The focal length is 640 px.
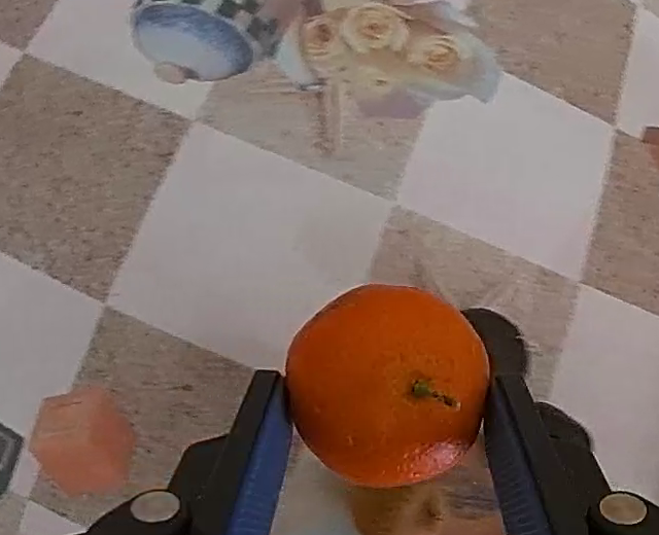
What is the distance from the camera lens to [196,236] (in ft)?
0.587

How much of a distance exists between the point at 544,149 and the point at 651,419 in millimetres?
98

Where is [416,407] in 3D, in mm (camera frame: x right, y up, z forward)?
(15, -24, 106)

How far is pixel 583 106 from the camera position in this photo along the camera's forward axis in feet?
0.673

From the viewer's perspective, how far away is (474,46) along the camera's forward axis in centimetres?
20.4

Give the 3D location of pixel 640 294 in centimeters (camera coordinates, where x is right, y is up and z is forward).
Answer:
(10.4, -1.0, 19.4)

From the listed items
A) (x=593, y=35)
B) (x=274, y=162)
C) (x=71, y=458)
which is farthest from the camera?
(x=593, y=35)

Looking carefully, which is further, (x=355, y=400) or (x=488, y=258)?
(x=488, y=258)

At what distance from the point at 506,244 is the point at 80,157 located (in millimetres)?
133

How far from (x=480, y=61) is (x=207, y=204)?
10.3cm

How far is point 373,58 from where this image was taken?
0.648ft

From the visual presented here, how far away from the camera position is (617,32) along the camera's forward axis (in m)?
0.214

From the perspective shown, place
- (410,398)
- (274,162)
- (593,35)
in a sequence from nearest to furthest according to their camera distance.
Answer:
1. (410,398)
2. (274,162)
3. (593,35)

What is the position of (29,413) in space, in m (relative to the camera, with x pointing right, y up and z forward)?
(-0.085, -0.042, 0.161)

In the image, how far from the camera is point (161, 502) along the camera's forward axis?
82 millimetres

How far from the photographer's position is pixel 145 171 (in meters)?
0.181

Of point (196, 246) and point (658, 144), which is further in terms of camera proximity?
point (658, 144)

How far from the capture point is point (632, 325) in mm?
191

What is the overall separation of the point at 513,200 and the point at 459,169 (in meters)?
0.020

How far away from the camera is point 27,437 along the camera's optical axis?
0.524 feet

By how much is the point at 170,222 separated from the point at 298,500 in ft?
0.282

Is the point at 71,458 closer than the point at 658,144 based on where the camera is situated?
Yes
